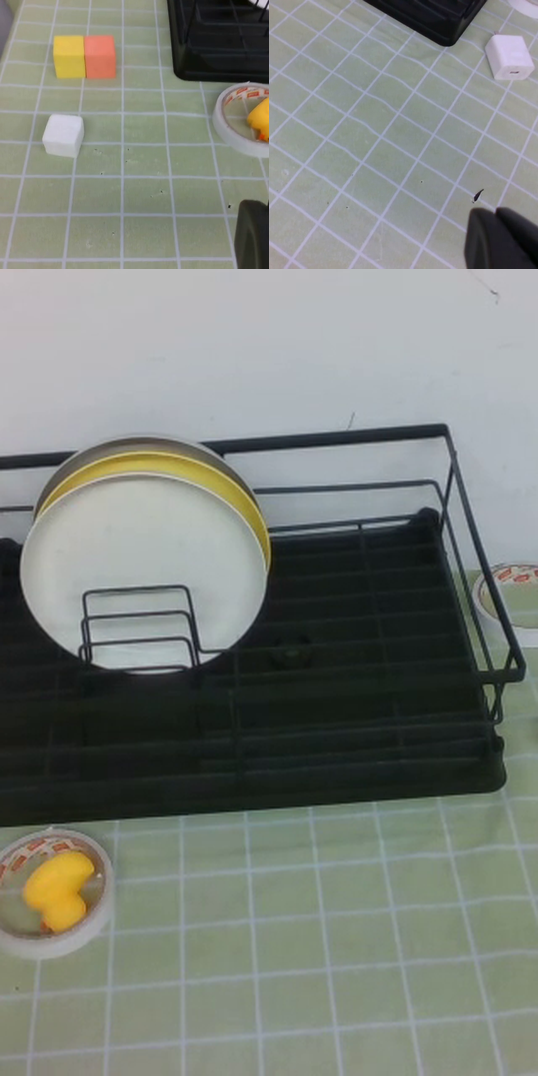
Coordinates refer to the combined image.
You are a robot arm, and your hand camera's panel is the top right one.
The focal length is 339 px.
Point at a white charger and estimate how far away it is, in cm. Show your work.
Pixel: (509, 55)
Endpoints: (501, 35), (516, 80)
Apparent size = sqrt((516 - 501)^2 + (80 - 35)^2) = 47 px
Real size ≈ 6.3 cm
Distance = focal length * real size / apparent size = 339 * 6.3 / 47 = 45.4 cm
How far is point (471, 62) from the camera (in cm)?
46.2
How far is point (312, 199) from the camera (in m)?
0.342
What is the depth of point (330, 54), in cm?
43.0
